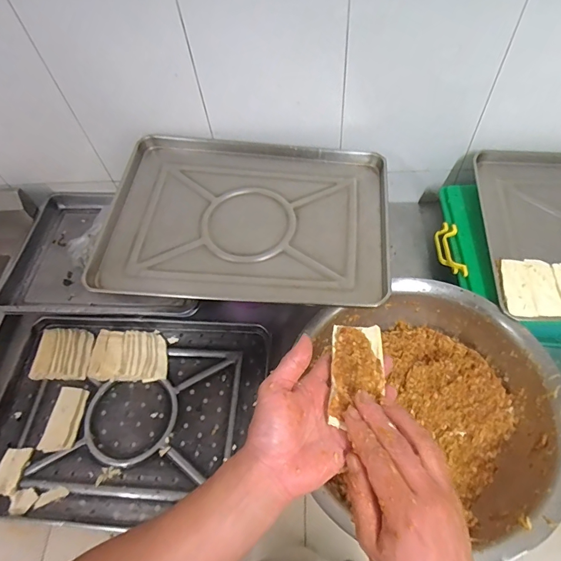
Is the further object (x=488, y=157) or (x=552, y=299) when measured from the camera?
(x=488, y=157)

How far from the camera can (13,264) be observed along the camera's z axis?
3.231 feet

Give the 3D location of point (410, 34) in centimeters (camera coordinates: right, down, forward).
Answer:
(24.9, -46.9, 75.4)

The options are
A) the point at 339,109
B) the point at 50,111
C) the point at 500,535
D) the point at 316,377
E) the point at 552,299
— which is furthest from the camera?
the point at 50,111

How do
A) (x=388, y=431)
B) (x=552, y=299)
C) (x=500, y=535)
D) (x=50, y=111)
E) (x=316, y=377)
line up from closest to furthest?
(x=388, y=431), (x=316, y=377), (x=500, y=535), (x=552, y=299), (x=50, y=111)

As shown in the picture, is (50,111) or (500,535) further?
(50,111)

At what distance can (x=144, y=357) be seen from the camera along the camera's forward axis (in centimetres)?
87.1

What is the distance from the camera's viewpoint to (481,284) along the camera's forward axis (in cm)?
79.9

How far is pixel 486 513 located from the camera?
25.97 inches

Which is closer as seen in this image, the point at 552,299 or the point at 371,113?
the point at 552,299

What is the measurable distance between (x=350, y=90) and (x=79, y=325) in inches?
31.42

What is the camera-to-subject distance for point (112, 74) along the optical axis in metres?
0.99

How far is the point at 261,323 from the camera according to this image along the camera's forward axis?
92.1 cm

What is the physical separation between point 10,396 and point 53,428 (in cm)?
12.9

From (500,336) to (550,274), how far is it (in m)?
0.17

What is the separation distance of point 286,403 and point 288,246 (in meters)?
0.46

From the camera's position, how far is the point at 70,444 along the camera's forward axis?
0.81 metres

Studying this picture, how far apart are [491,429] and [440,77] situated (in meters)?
0.71

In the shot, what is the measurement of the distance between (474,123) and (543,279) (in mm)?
373

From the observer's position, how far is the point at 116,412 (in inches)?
33.05

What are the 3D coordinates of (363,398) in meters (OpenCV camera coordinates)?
(0.080, 0.114, 0.382)

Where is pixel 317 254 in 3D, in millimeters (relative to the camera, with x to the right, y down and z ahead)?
(73, -52, 785)

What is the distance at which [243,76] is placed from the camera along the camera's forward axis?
83.3 cm
